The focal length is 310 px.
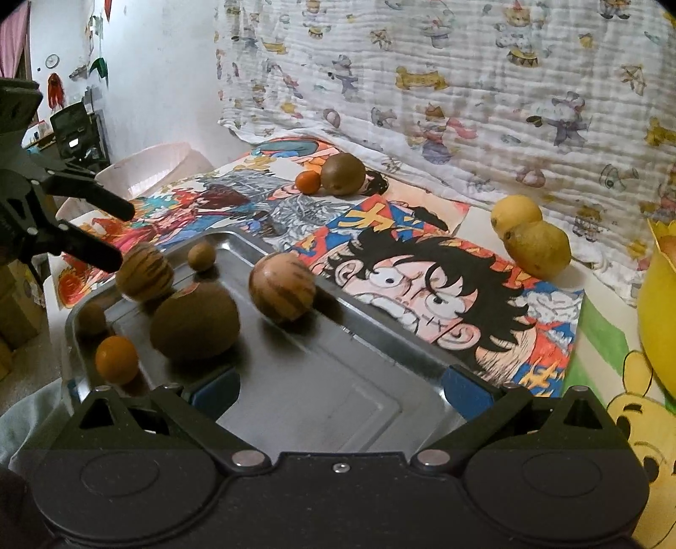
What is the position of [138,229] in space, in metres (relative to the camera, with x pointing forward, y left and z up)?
(0.332, 0.254, 0.078)

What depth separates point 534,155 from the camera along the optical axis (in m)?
0.286

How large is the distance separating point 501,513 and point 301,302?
188 mm

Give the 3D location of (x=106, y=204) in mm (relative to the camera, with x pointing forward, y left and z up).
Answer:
(224, 217, 81)

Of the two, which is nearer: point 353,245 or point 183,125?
point 353,245

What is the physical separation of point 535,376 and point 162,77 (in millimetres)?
1379

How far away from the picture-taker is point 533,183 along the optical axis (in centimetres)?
30.6

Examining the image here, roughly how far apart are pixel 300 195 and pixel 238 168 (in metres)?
0.133

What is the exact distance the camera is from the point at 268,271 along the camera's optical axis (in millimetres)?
211

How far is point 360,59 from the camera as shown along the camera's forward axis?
356 mm

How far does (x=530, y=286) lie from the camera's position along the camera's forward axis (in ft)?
0.860

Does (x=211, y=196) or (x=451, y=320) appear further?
(x=211, y=196)

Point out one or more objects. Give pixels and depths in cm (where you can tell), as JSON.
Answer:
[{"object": "white wall", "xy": [169, 76], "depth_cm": 81.7}, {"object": "chair", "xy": [78, 135]}, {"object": "cartoon-print sheet", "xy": [465, 85], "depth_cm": 29.2}]

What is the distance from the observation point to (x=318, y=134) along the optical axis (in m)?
0.476

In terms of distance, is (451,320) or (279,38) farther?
(279,38)

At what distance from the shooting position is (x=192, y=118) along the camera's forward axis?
2.739ft

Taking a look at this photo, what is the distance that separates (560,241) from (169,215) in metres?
0.440

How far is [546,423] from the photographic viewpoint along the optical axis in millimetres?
60
